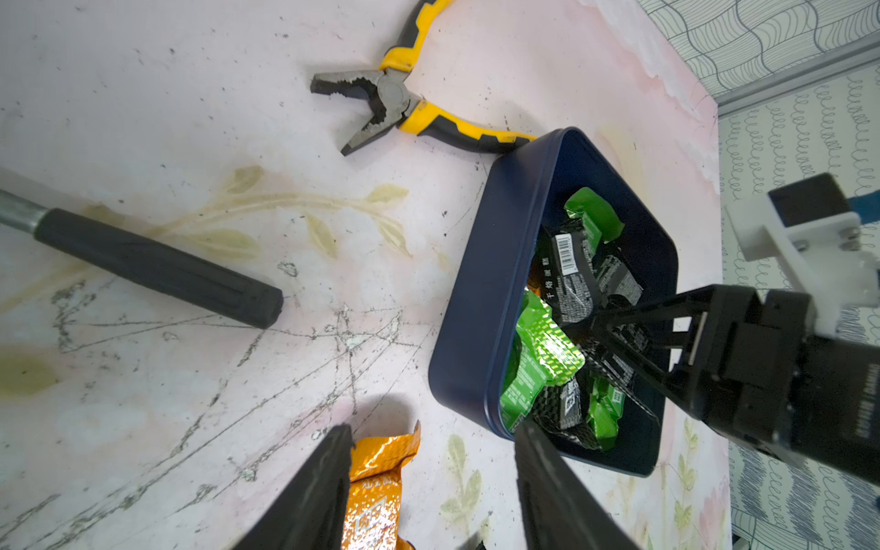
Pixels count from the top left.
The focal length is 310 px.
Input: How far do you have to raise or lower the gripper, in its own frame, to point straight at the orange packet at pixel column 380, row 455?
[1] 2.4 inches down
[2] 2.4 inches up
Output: [1]
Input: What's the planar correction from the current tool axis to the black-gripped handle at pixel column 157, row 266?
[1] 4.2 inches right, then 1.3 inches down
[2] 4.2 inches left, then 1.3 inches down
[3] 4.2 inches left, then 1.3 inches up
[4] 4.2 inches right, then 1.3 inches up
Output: [3]
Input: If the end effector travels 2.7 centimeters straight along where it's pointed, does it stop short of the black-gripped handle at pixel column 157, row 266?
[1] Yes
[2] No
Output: [1]
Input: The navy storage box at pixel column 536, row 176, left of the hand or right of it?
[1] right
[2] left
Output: [1]
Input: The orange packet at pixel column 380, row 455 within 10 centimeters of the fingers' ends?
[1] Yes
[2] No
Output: [1]
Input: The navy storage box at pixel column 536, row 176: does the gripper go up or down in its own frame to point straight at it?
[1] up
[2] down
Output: [1]
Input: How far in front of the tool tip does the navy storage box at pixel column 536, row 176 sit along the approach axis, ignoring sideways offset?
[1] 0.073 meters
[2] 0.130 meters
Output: [2]
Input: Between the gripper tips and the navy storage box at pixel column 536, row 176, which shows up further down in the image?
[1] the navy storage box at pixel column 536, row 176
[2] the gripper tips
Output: [2]
